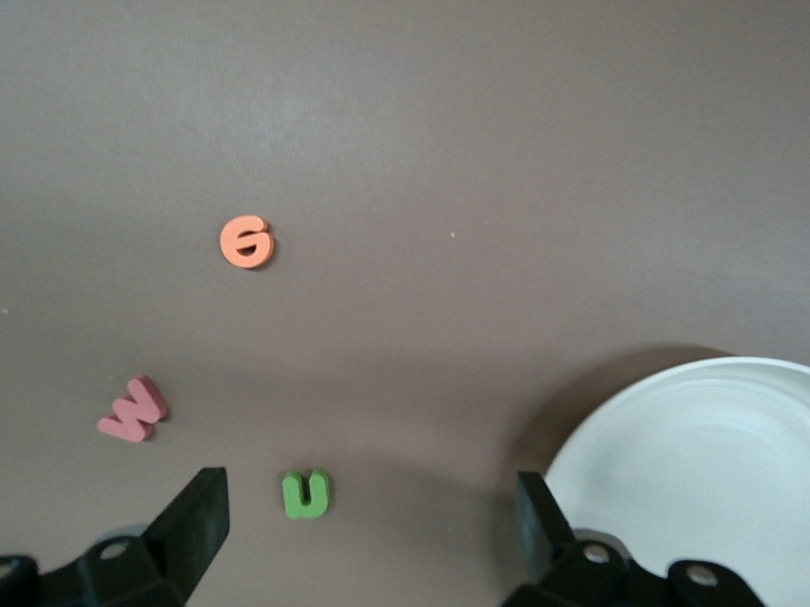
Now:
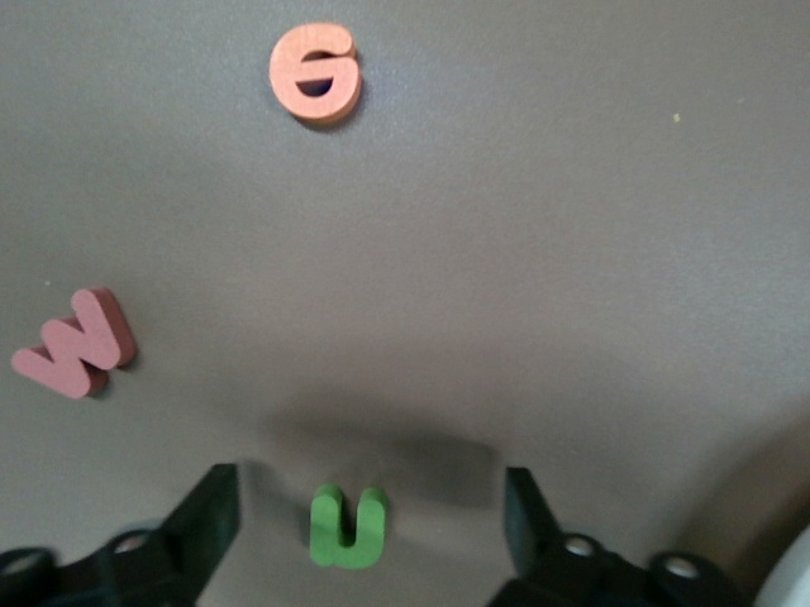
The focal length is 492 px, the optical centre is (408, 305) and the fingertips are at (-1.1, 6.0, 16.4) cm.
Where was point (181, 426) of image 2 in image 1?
[200, 450]
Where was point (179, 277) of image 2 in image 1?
[187, 363]
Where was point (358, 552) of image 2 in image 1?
[314, 507]
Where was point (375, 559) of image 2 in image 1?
[324, 510]
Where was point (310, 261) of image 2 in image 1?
[262, 343]
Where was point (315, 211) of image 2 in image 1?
[259, 316]
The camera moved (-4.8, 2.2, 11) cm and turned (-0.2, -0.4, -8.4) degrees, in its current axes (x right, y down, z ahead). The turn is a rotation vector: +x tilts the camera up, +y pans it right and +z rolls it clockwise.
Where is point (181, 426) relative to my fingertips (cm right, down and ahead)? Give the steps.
Same point in image 1: (200, 450)
Lens distortion: small, but the parallax is too slight for a reliable depth
Depth by eye ≈ 15.8 cm
Right of the camera = (x − centre x) × depth / focal length = (181 − 408) × 15.8 / 492 = -7.3 cm
Down from the camera = (y − centre y) × depth / focal length = (426 − 305) × 15.8 / 492 = 3.9 cm
From the fingertips = (right, down, depth) − fingertips = (-7.3, 3.9, 15.8) − (-1.1, 6.0, 16.4) = (-6.2, -2.1, -0.6) cm
Between the fingers? no
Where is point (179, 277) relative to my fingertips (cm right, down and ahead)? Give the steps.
Same point in image 1: (187, 363)
Lens distortion: small
Corrected for the turn = (187, 363) rotated by (0.2, 0.4, 8.4) degrees = (185, 329)
Parallax in y = 329 − 277 = 52 px
Pixels from centre = 329 − 305 = 24 px
Depth = (focal length × move down − pixels from centre × move ahead) / parallax = (492 × 2.2 − 24 × 11) / 52 = (1082.4 − 264) / 52 = 818.4 / 52 = 15.7 cm
Right of the camera = (x − centre x) × depth / focal length = (179 − 408) × 15.7 / 492 = -7.3 cm
Down from the camera = (y − centre y) × depth / focal length = (277 − 305) × 15.7 / 492 = -0.9 cm
From the fingertips = (right, down, depth) − fingertips = (-7.3, -0.9, 15.7) − (-1.1, 6.0, 16.4) = (-6.2, -6.9, -0.7) cm
Between the fingers? no
